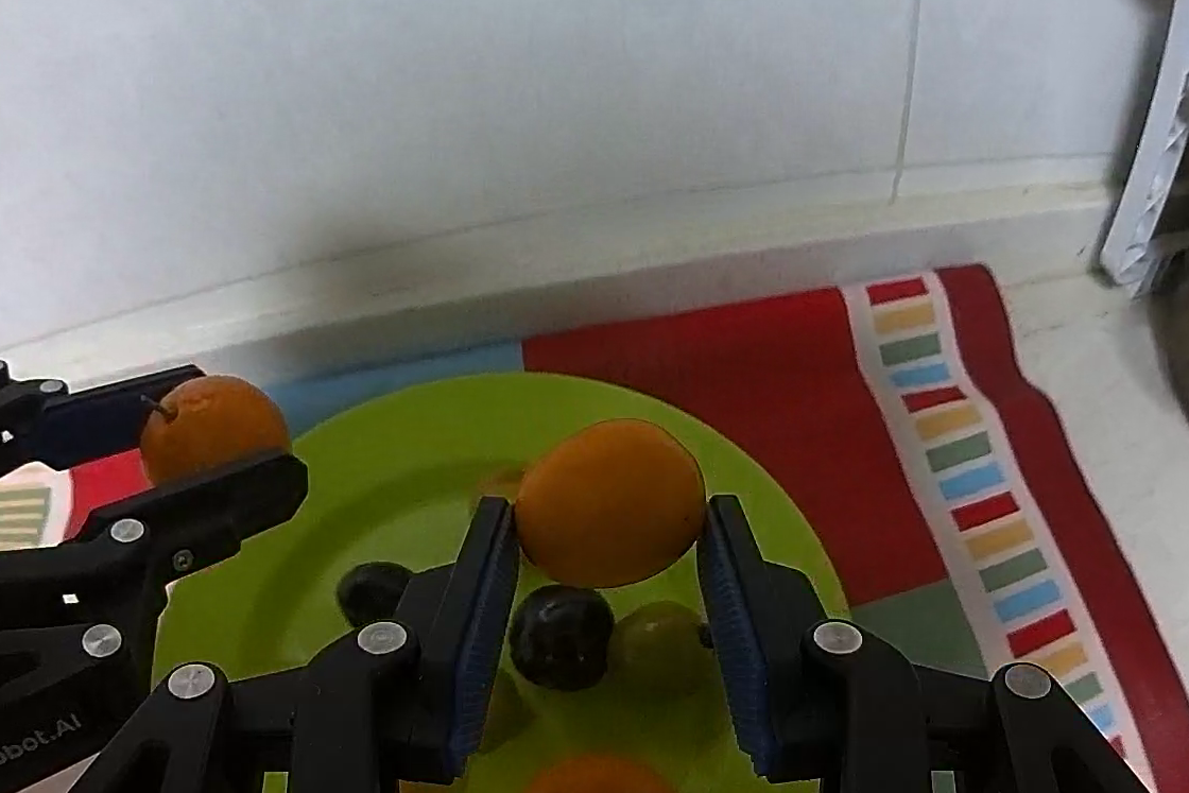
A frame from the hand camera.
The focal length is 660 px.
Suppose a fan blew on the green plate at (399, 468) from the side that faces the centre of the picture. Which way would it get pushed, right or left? left
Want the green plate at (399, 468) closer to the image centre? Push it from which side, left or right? left
